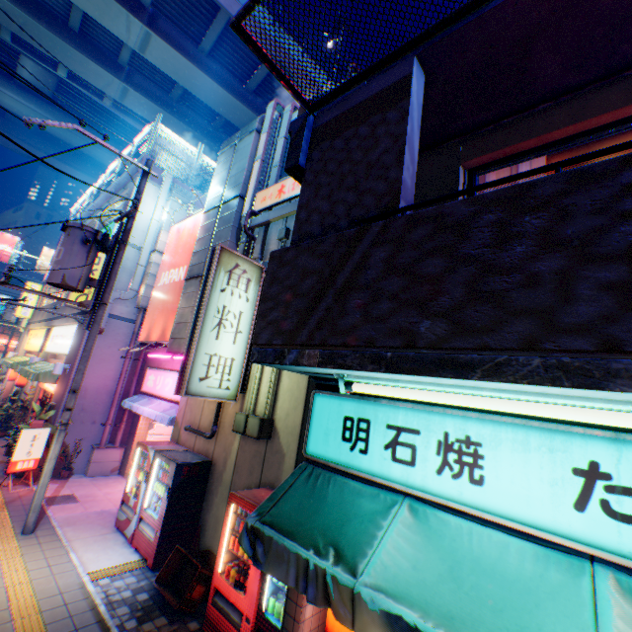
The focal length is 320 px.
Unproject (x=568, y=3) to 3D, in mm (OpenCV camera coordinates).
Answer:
(2026, -2509, 2537)

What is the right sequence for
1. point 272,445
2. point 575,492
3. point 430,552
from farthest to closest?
point 272,445
point 430,552
point 575,492

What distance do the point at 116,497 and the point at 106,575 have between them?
14.1 feet

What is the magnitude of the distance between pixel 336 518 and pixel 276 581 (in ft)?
9.26

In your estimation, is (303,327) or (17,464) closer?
(303,327)

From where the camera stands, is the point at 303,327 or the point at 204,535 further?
the point at 204,535

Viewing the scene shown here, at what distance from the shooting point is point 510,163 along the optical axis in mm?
3566

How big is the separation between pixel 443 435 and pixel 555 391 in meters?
1.22

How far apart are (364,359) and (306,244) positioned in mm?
1375

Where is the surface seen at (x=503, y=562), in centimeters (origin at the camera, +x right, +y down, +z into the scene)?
(130, 171, 219)

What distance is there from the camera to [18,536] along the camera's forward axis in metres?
6.94

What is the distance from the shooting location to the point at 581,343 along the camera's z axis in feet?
5.08

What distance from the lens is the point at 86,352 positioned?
26.5 ft

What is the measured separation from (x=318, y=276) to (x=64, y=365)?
42.4ft

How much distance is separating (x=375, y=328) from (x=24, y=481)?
13.2 m

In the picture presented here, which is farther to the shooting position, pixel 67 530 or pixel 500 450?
pixel 67 530

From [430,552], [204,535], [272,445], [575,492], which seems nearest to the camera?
[575,492]

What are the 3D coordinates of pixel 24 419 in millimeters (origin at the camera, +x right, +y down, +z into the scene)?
(-13693, 4842, 14828)

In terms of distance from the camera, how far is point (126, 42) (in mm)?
19500

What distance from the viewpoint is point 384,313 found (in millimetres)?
2320

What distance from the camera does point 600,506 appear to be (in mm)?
2045

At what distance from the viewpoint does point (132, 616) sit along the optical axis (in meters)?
5.25

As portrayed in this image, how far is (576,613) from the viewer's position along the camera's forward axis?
1.82 meters
